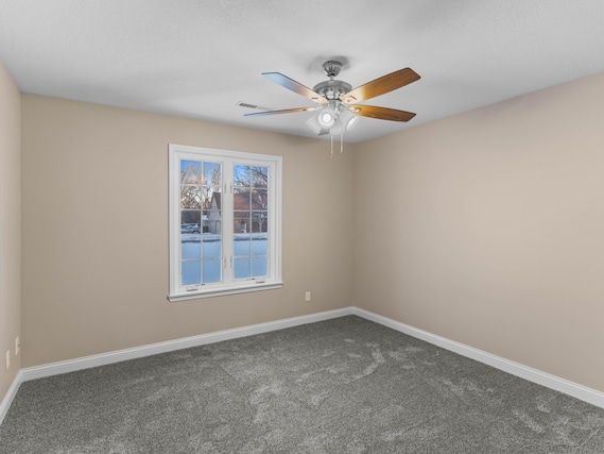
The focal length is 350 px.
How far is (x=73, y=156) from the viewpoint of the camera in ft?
10.3

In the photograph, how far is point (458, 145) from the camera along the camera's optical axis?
363 centimetres

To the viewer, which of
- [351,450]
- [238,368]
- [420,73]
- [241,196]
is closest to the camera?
[351,450]

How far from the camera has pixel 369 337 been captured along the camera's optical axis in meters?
4.06

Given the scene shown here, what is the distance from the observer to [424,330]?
13.2ft

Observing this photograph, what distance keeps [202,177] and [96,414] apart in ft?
7.88

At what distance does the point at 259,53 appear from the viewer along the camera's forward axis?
2.31m

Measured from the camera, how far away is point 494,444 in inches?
85.3

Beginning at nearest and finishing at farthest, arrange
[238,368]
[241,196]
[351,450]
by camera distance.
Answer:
[351,450] < [238,368] < [241,196]

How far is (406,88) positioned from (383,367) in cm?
248

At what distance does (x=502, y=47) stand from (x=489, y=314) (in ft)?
7.68

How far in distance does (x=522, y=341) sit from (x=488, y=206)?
125 cm

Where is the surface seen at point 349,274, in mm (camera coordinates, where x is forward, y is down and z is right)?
(5015, 684, 683)

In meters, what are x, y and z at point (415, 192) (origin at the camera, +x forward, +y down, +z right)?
(4.12, -0.40, 1.33)

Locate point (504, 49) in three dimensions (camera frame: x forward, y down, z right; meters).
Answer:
(2.26, -1.14, 1.30)

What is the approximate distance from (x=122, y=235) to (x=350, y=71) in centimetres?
258

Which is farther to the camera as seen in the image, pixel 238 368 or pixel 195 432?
pixel 238 368

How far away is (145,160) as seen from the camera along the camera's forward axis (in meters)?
3.50

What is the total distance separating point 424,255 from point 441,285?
384 mm

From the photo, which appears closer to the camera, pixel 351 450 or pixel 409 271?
pixel 351 450

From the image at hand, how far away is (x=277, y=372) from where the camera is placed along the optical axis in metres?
3.16

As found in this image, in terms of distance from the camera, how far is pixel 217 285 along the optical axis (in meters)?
4.00

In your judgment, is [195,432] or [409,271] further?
[409,271]
